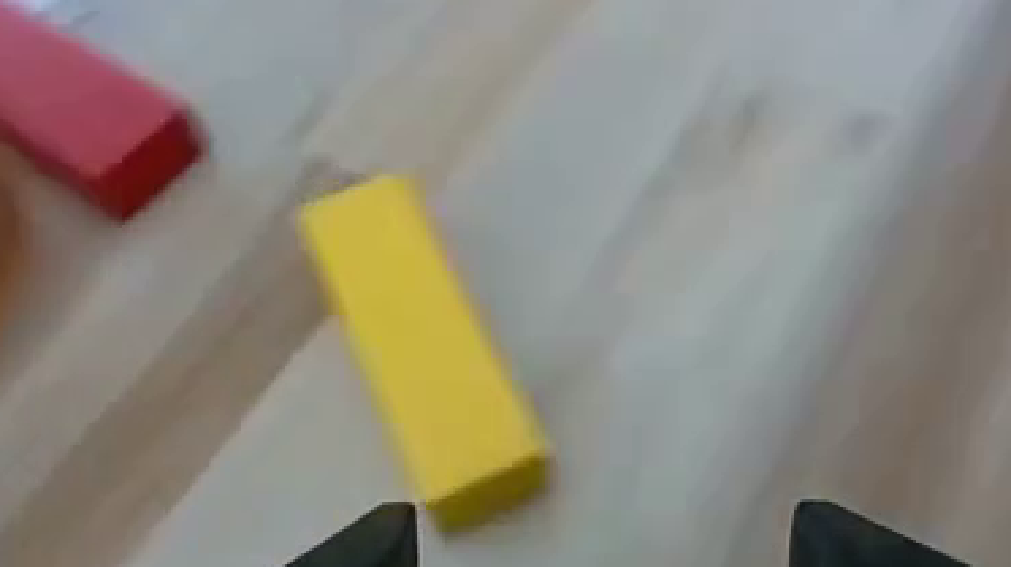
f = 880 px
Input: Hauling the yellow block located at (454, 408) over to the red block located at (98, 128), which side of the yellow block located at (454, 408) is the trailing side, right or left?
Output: right
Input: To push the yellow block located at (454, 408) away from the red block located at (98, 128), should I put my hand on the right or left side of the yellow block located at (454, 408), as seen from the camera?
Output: left
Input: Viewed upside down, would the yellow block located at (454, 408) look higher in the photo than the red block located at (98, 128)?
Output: yes
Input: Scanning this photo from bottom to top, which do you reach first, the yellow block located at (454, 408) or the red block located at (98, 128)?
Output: the yellow block
